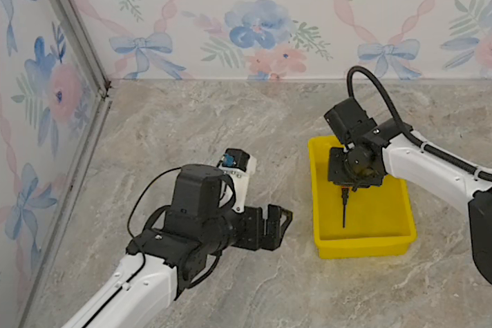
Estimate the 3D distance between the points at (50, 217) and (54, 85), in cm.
27.4
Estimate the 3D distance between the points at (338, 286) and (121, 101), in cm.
66.6
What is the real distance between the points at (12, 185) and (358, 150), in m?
0.621
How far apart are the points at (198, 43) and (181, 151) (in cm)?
25.5
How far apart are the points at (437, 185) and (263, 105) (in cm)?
59.0
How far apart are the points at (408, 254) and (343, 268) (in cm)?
12.5
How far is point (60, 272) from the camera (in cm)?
93.3
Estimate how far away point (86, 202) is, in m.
1.029
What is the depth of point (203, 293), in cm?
90.9
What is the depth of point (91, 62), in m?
1.182
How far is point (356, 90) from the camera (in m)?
1.214
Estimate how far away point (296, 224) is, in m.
0.993
